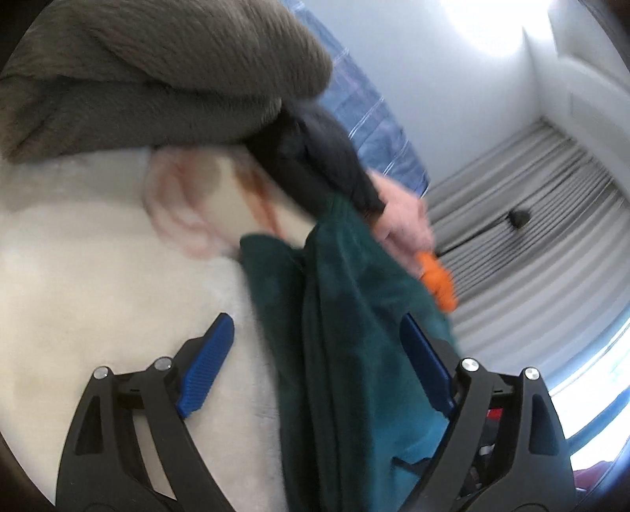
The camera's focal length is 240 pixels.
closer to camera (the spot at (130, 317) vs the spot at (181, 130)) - The spot at (130, 317).
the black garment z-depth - 25.2 centimeters.
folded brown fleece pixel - (157, 79)
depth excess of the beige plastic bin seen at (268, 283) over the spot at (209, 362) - Not in this picture.
